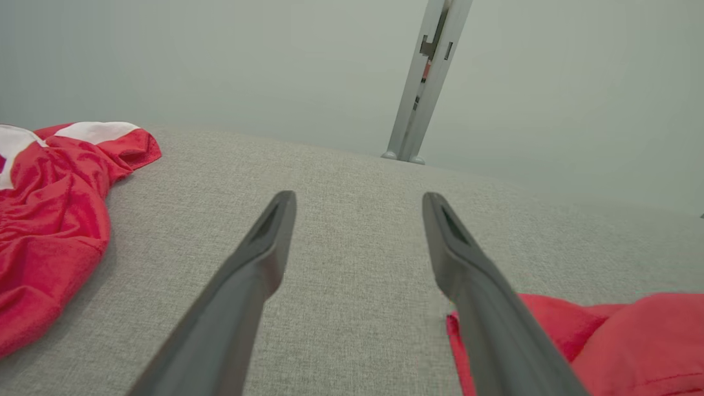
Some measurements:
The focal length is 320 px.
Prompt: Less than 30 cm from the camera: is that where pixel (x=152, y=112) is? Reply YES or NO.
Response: NO

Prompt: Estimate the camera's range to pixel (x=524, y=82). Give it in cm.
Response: 66.7 cm

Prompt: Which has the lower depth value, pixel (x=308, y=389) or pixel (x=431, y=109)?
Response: pixel (x=308, y=389)

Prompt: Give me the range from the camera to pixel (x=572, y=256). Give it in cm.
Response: 31.0 cm

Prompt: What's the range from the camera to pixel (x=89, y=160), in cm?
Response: 24.9 cm

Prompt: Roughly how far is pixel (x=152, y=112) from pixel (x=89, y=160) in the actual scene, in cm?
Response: 50.4 cm

